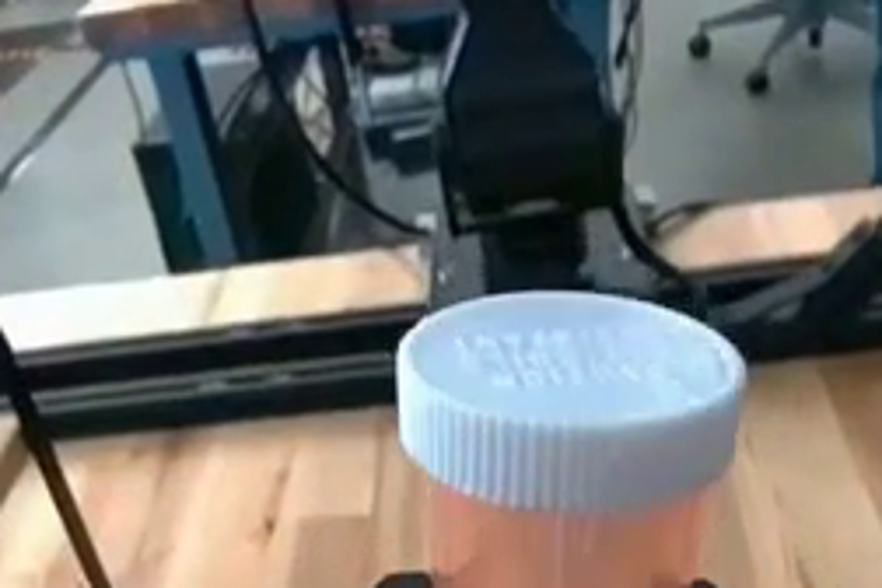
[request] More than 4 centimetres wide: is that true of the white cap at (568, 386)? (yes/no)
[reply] no
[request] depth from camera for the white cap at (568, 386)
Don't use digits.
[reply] nine centimetres
